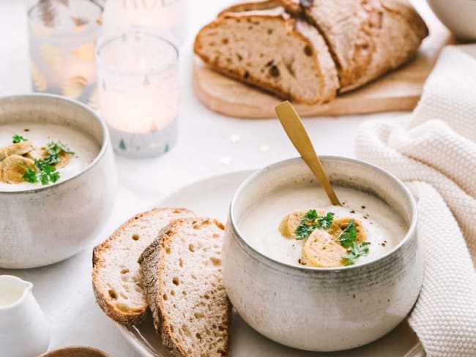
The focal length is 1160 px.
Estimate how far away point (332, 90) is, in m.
1.03
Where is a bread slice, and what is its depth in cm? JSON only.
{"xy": [270, 54], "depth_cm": 105.2}
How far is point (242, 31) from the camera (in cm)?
105.4
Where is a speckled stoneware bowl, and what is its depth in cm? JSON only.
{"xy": [315, 288], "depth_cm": 73.5}
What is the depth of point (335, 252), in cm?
76.6
